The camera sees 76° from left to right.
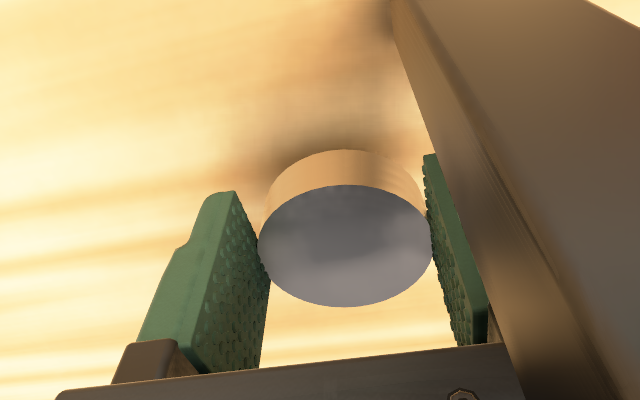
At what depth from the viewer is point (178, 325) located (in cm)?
8.7

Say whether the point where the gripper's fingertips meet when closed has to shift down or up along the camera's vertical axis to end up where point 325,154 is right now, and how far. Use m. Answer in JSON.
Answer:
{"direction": "up", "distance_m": 0.020}

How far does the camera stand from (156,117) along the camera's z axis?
6.25 inches

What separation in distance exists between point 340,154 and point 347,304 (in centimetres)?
5.6

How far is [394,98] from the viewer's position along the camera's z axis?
0.152 m

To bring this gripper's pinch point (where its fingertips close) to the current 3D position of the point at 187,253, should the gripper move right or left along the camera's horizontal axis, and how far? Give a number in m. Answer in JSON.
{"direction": "left", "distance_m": 0.040}

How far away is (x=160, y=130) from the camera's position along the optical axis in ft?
0.533

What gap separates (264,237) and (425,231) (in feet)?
0.162

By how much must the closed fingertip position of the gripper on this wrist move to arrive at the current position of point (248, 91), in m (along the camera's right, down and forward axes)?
(-0.032, -0.046, 0.020)

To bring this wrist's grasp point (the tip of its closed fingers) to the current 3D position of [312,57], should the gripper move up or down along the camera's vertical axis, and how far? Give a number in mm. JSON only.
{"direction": "up", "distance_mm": 55}

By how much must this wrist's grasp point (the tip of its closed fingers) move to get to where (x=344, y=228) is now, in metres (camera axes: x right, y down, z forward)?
(0.002, 0.003, -0.006)

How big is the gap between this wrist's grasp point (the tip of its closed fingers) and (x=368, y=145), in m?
0.046

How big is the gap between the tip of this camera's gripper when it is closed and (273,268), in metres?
0.028

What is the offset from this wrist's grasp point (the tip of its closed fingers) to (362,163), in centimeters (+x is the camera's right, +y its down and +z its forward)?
(0.7, -1.7, -0.8)

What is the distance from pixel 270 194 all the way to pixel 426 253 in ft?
0.175

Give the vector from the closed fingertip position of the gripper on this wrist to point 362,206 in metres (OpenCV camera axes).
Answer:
(0.006, -0.004, -0.012)

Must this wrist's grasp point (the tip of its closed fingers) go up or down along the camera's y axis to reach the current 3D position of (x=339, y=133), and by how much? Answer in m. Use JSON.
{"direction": "up", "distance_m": 0.032}

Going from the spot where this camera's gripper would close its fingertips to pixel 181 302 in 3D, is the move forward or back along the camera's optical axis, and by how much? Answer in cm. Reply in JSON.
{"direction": "back", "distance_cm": 3.9}

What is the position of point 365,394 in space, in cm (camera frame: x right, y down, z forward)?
(0.7, 2.9, 6.1)

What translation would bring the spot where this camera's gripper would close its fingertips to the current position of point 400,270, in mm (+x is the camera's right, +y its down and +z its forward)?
(21, 17, 5)
